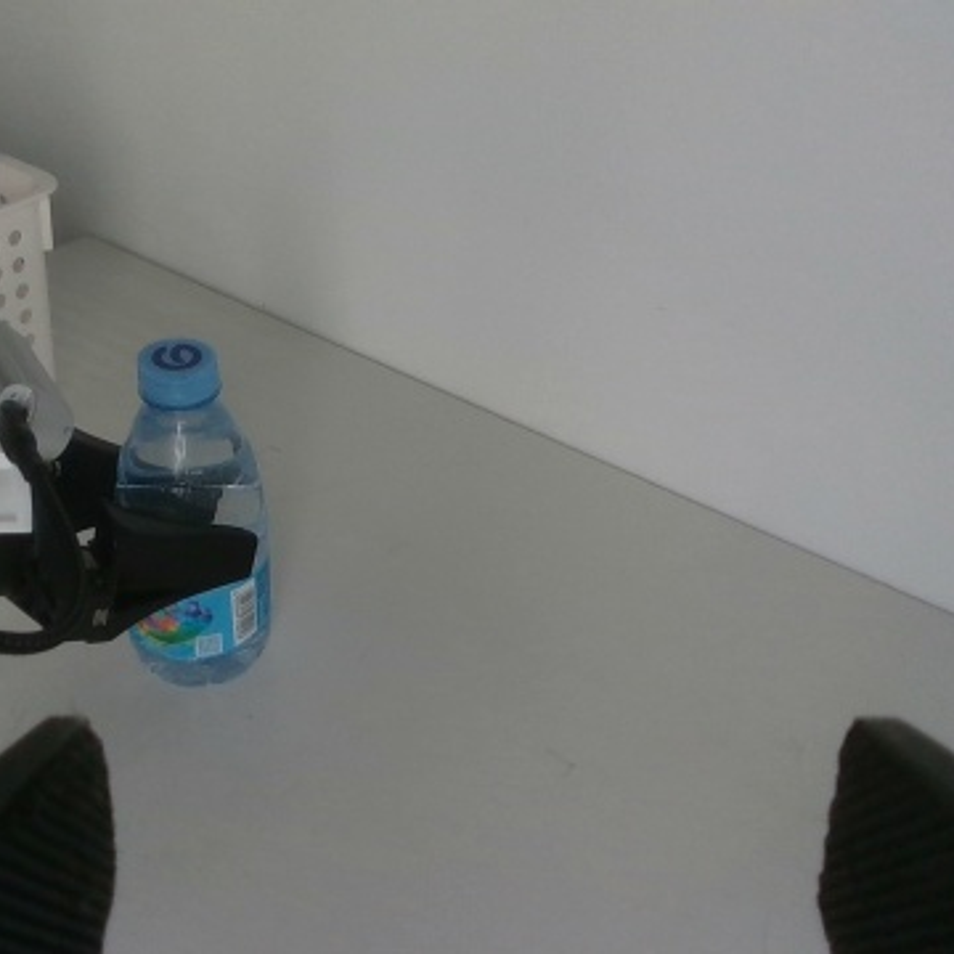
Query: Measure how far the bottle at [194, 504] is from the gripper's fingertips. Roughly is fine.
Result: About 39 cm.
